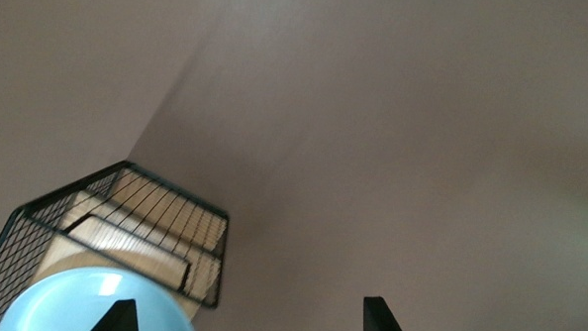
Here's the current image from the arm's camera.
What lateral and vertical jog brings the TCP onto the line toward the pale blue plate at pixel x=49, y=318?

5.7 in left, then 2.3 in down.

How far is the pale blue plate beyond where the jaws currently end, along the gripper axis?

3.7 in.

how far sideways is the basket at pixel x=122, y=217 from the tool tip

5.4 in left.

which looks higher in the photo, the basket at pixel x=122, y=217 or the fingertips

The basket at pixel x=122, y=217.

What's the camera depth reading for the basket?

14.6 in.

